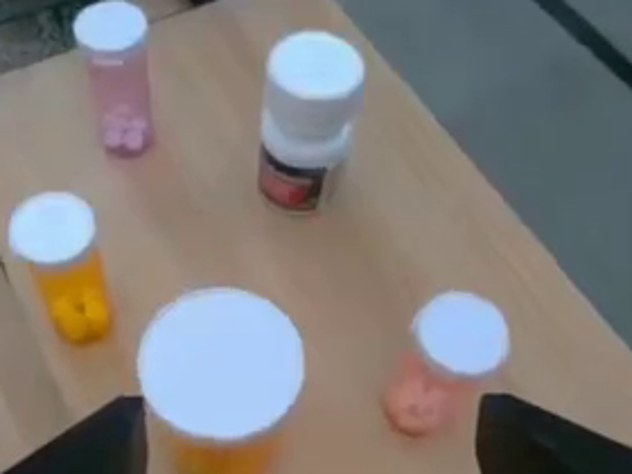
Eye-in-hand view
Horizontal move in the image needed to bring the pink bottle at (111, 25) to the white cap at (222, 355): right.
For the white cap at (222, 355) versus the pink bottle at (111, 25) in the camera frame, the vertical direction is down.
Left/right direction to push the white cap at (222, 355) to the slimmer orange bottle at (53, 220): left.
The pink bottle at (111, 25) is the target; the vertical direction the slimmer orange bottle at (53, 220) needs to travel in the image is up.
